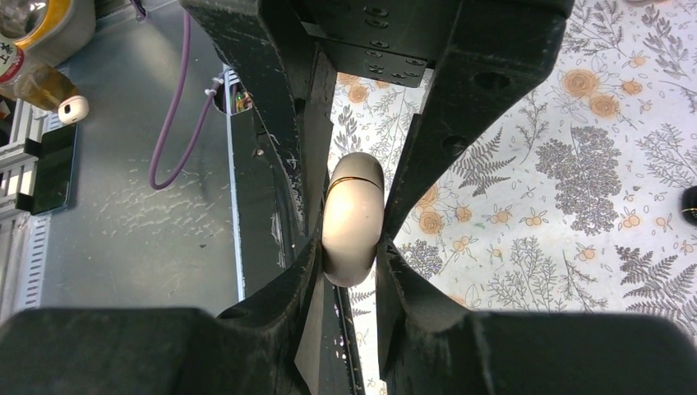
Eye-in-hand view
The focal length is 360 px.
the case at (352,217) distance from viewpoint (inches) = 5.0
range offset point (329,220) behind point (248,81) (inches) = 0.9
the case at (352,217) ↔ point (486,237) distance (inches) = 12.7
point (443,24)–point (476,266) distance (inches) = 14.0
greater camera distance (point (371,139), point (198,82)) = point (198,82)
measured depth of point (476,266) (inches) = 15.9
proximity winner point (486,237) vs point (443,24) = point (443,24)
